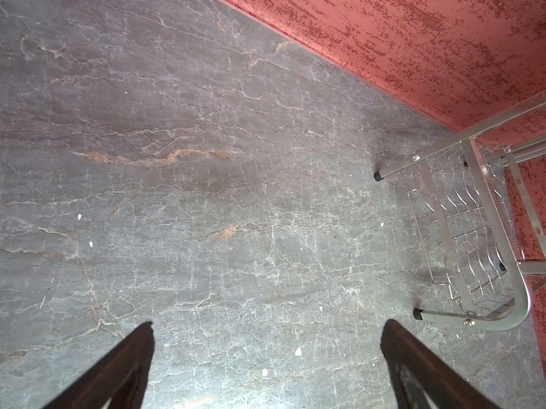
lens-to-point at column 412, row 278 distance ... 16 in
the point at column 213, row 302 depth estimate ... 11 in
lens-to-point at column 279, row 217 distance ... 13 in
